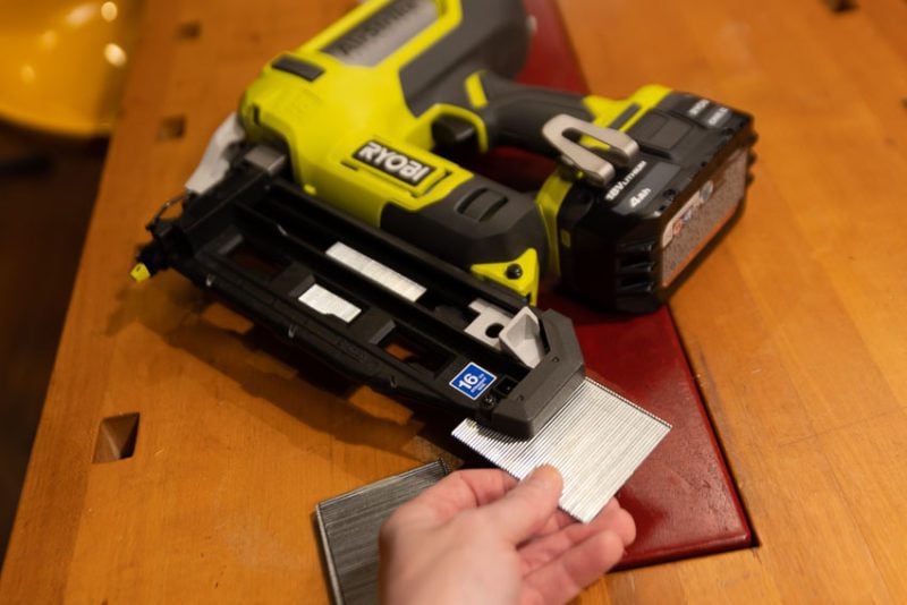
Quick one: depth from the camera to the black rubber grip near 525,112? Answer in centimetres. 65.7 centimetres.
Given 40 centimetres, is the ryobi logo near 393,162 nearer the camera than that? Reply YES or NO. NO
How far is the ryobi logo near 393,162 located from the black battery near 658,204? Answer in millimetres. Roughly 136 millimetres in a straight line.
